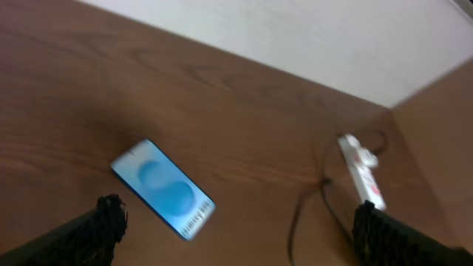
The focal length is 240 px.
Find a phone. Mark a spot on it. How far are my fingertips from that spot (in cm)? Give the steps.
Where the fingertips would meet: pixel (235, 218), depth ≈ 9.5 cm
Phone: pixel (143, 167), depth ≈ 36.5 cm
Forward = object depth − fingertip depth = 36.5 − 9.5 = 27.0 cm
Right of the fingertips ≈ -14.3 cm
Down from the fingertips ≈ 1.8 cm
Distance = √(forward² + right² + down²) = √(27.0² + (-14.3)² + 1.8²) = 30.6 cm
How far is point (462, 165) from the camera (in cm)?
78.2
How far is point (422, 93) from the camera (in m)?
0.902
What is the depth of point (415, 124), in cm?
91.3
